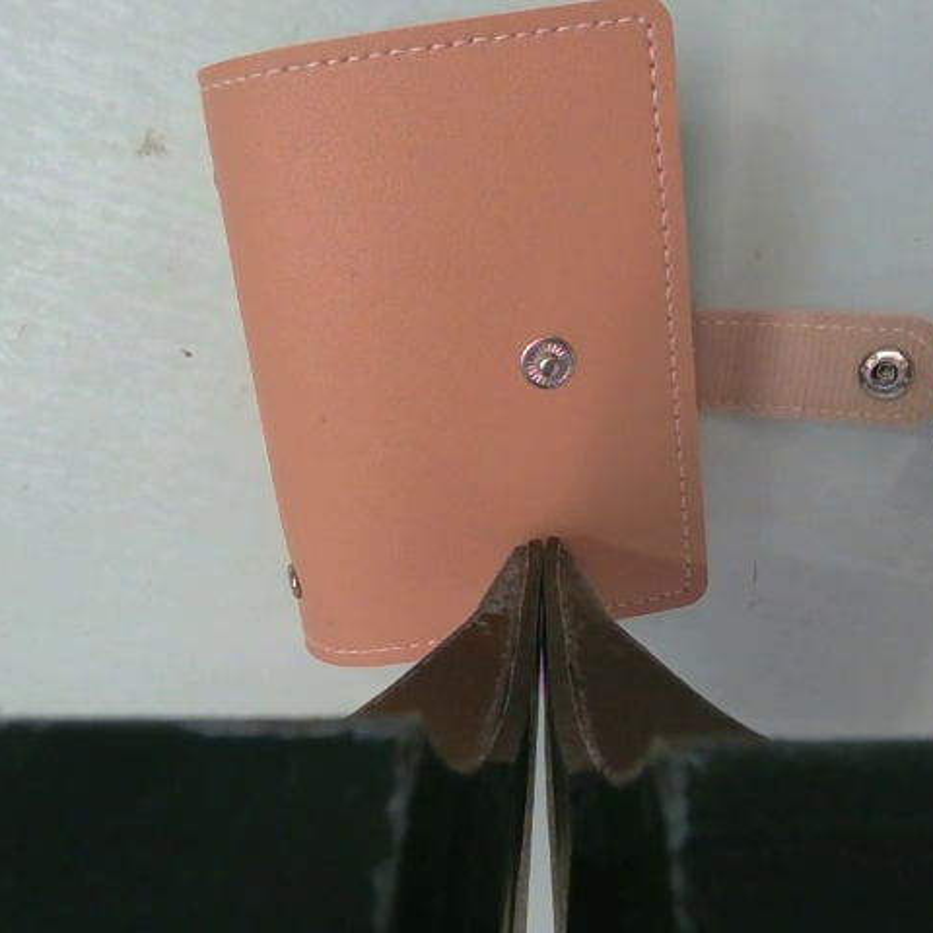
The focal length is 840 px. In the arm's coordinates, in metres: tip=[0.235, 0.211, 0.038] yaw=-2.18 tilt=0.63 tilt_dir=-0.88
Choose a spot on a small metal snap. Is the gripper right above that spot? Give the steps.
Small metal snap: at (887, 368)
Where the gripper would land: (513, 509)
Gap right in the image ≈ 0.071 m
Gap up in the image ≈ 0.031 m
Image right, in the arm's axes = (cos(yaw), sin(yaw)) = (cos(-2.18), sin(-2.18)) = (-0.572, -0.820)
Image up, in the arm's axes = (-sin(yaw), cos(yaw)) = (0.820, -0.572)
Move = gap right * image right + gap up * image up = 0.071 * (-0.572, -0.820) + 0.031 * (0.820, -0.572) = (-0.015, -0.076) m
New position = tip + move = (0.235, 0.211) + (-0.015, -0.076) = (0.220, 0.135) m
Length of the move = sqrt((-0.015)^2 + (-0.076)^2) = 0.077 m
Lined up (within 0.02 m)? 0.077 >= 0.02, so no
